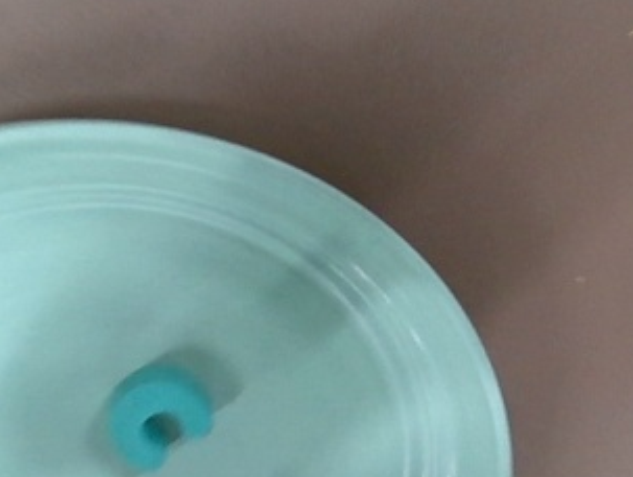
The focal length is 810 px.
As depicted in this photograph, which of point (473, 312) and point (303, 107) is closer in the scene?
point (303, 107)

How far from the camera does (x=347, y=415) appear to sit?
0.199 meters

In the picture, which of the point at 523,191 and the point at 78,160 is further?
the point at 523,191

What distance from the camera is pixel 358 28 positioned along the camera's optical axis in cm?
18.4

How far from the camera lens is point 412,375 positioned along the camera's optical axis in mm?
192

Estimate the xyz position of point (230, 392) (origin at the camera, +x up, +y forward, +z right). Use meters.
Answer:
(-0.037, 0.194, -0.021)

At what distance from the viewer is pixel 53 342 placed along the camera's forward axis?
182 mm

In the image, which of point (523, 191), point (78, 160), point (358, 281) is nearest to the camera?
point (78, 160)

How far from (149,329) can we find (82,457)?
0.037 metres

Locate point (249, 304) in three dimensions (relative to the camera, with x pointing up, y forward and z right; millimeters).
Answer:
(-15, 186, -15)

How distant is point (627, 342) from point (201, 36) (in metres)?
0.139

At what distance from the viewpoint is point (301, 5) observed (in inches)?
7.09

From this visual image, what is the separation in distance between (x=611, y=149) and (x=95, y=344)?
134 mm

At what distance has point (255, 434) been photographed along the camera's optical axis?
0.198 metres

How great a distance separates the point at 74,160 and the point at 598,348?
14.6 centimetres

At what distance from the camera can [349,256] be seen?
17.7cm

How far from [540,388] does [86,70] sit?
0.465 ft

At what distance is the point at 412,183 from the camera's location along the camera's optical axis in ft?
0.644

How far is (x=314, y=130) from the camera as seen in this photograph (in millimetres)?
188

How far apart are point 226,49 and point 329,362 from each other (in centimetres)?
7.5

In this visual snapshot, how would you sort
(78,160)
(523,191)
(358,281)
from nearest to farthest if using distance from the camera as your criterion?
(78,160)
(358,281)
(523,191)

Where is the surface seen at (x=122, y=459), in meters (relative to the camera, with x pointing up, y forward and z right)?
(-0.054, 0.194, -0.048)

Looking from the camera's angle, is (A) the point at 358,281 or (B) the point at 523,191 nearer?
(A) the point at 358,281
